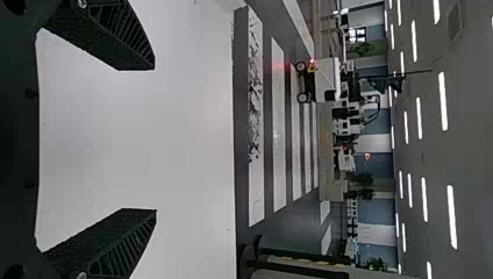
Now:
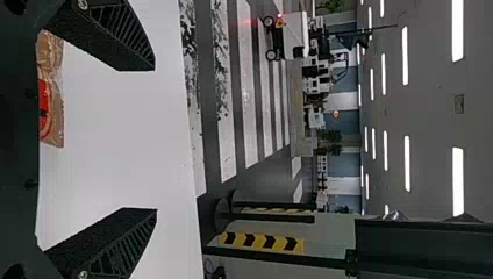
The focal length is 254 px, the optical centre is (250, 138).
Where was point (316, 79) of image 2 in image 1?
[347, 121]
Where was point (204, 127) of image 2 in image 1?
[235, 169]
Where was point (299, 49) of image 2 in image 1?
[331, 93]
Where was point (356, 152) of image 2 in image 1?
[389, 198]
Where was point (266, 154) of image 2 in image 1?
[295, 196]
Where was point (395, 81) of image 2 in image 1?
[433, 126]
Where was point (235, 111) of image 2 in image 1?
[266, 152]
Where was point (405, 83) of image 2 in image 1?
[444, 128]
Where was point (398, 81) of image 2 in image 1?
[436, 126]
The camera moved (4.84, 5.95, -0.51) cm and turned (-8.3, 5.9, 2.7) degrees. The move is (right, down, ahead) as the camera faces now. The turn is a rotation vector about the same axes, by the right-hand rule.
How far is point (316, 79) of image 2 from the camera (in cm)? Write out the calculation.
Same point in image 1: (347, 121)
Lens distortion: small
Without the rotation = (347, 121) rotated by (8.3, -5.9, -2.7) degrees = (318, 81)
Parallax in x = 318 - 316 = 2 px, too small to triangulate
Depth ≈ 878.1 cm
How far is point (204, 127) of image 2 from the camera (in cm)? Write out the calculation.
Same point in image 1: (235, 169)
Lens distortion: small
Without the rotation = (235, 169) rotated by (8.3, -5.9, -2.7) degrees = (209, 133)
Parallax in y = 133 - 127 = 6 px, too small to triangulate
Depth ≈ 220.5 cm
